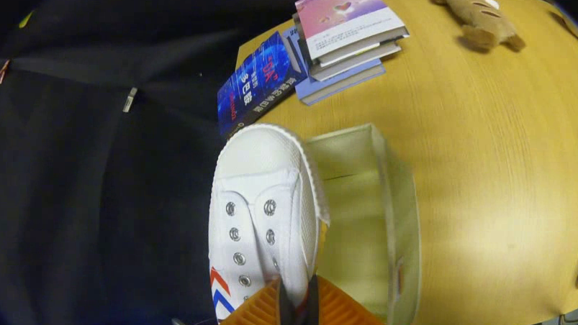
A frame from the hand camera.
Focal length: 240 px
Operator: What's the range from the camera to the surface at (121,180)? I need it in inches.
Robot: 27.2
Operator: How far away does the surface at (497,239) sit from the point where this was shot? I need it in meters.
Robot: 0.206
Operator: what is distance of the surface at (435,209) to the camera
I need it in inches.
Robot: 10.9
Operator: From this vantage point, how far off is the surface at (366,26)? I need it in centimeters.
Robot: 29.0
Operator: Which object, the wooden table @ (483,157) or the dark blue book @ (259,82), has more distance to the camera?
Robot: dark blue book
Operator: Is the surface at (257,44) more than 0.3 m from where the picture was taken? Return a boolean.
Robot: true
